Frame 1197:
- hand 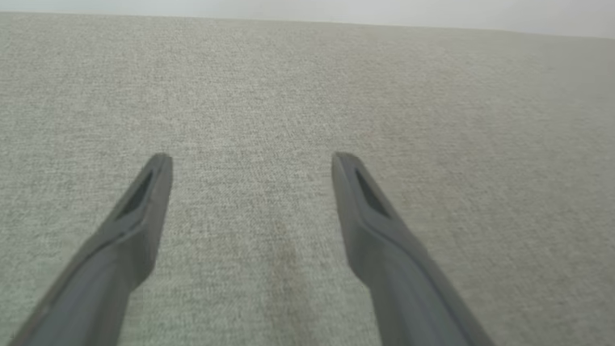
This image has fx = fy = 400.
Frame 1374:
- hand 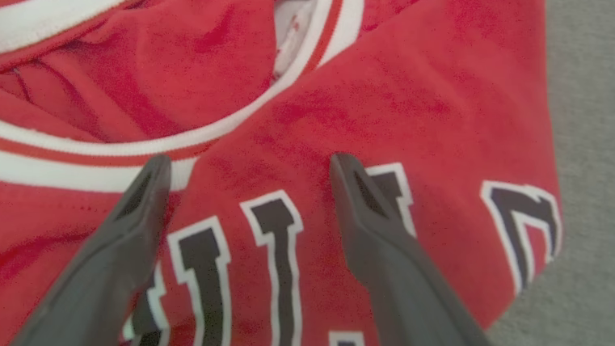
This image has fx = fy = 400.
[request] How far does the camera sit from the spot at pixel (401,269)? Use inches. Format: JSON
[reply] {"result_in": 3.2}
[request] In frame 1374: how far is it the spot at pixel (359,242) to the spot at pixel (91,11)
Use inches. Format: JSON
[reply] {"result_in": 5.1}
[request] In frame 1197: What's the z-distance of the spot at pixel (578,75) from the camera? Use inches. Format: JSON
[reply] {"result_in": 13.2}
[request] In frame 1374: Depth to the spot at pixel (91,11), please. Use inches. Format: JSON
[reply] {"result_in": 5.4}
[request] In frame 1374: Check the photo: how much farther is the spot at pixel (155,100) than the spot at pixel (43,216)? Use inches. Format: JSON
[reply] {"result_in": 1.3}
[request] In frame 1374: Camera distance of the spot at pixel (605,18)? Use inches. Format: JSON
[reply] {"result_in": 7.6}
